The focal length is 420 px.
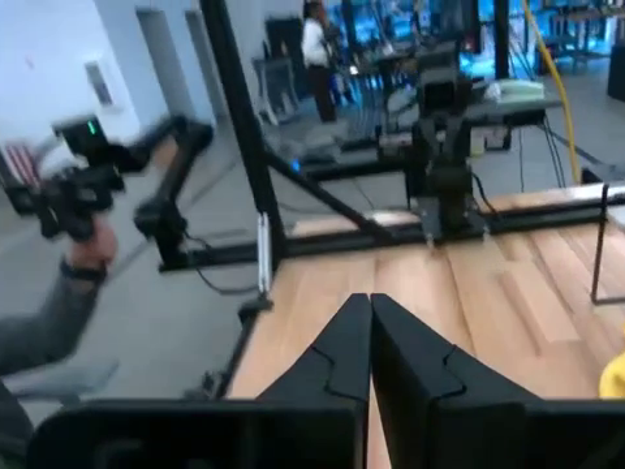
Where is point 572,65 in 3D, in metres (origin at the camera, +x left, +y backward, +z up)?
(-3.392, -5.315, 2.199)

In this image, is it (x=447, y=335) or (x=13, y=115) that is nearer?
(x=447, y=335)

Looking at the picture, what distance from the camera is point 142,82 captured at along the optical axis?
5.469 meters

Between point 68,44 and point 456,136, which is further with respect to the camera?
point 68,44

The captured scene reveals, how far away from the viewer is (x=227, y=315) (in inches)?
86.24

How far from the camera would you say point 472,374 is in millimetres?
65

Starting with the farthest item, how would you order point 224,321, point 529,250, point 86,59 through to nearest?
point 86,59 → point 224,321 → point 529,250

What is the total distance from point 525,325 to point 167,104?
6.027m

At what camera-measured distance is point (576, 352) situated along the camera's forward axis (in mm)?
507

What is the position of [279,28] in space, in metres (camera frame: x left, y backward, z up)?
(0.371, -4.850, 2.354)

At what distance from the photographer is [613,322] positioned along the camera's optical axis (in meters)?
0.537

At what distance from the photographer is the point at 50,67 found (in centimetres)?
507.0

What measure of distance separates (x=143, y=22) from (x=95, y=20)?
612 millimetres

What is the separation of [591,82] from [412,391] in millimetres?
6551

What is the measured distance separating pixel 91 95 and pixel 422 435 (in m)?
6.088

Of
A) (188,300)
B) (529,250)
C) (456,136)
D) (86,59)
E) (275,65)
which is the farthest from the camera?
(86,59)

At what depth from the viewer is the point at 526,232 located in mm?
788

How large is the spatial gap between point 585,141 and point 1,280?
197.69 inches

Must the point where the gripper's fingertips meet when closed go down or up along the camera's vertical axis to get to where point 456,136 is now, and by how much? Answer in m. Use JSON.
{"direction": "up", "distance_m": 0.147}

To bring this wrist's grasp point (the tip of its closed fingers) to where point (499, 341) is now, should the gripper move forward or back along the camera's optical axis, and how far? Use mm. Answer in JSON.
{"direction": "forward", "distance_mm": 442}

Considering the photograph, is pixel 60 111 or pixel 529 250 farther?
pixel 60 111

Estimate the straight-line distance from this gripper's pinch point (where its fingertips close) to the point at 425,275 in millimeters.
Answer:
648

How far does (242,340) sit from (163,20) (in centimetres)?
584.4

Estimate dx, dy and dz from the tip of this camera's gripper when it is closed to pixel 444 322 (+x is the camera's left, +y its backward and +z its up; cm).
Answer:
(-17.9, -50.2, -11.0)

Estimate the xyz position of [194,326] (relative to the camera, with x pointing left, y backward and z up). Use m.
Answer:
(0.594, -2.169, -0.467)

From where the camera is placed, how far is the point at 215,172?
4679mm

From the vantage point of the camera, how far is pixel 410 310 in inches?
25.64
